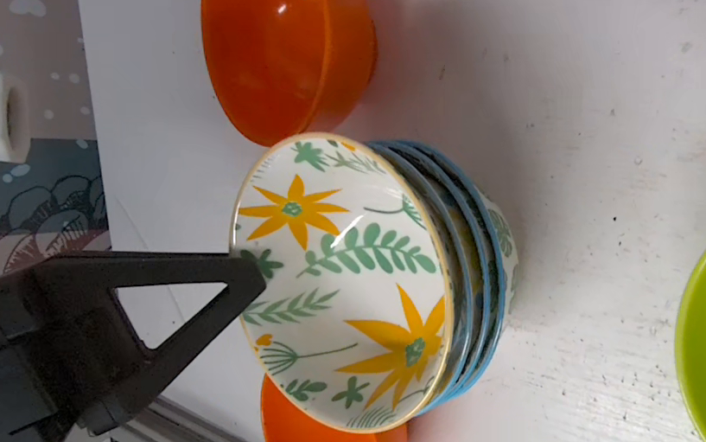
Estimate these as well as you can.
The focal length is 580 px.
| z offset the spot at x=69, y=26 from the spot at x=333, y=148 | 42.8 centimetres |
| z offset the spot at x=218, y=188 from the spot at x=400, y=213 | 21.9 centimetres |
| z offset the spot at x=97, y=171 from the spot at x=73, y=342 | 45.8 centimetres |
| the spot at x=659, y=260 z distance from camera | 24.3 centimetres |
